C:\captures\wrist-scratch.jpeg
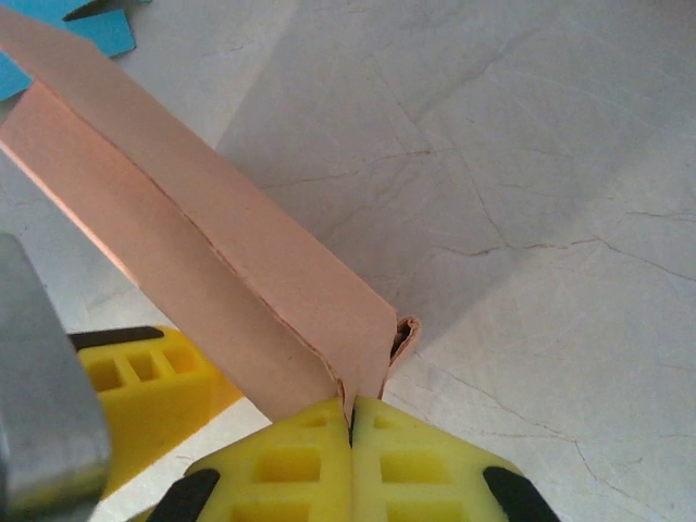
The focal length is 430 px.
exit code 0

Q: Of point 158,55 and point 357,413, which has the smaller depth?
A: Point 357,413, by the look of it.
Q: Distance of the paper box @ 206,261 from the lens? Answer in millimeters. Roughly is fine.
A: Somewhere near 118 millimetres.
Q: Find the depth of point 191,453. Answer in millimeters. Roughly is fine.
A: Looks like 248 millimetres.
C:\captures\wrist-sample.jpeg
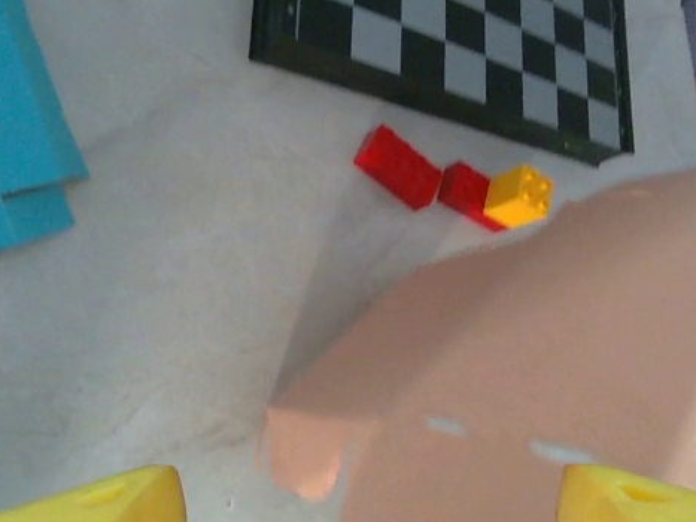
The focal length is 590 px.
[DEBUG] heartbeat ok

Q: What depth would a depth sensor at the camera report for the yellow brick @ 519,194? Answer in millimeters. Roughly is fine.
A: The camera is 429 millimetres from the yellow brick @ 519,194.
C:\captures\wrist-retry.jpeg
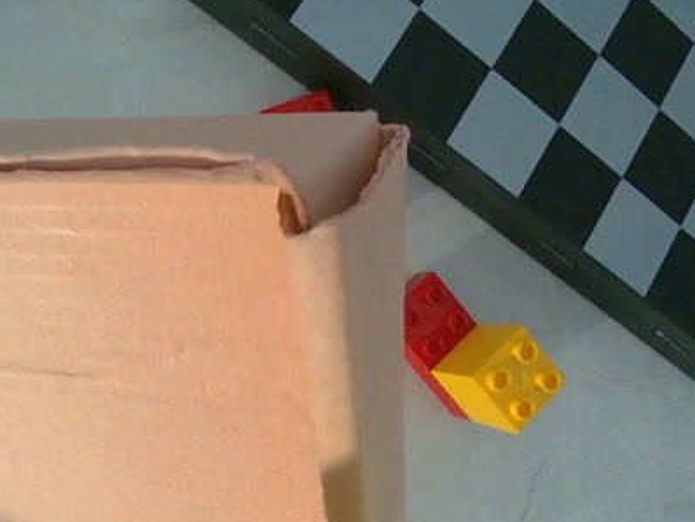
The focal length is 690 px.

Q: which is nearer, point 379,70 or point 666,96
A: That would be point 379,70.
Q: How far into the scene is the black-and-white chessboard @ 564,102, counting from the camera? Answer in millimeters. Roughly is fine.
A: It's roughly 309 millimetres from the lens.
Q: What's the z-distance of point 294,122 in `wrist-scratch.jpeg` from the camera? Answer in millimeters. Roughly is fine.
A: The camera is 226 millimetres from point 294,122 in `wrist-scratch.jpeg`.
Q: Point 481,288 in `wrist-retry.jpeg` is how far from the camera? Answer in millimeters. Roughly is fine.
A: Close to 334 millimetres.
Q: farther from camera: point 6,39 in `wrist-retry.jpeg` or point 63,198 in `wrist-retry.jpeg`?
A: The more distant is point 6,39 in `wrist-retry.jpeg`.
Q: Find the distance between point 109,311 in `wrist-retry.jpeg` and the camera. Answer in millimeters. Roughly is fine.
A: I'd estimate 122 millimetres.
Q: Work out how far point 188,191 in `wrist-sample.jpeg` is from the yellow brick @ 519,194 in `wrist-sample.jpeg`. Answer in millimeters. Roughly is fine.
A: Around 234 millimetres.
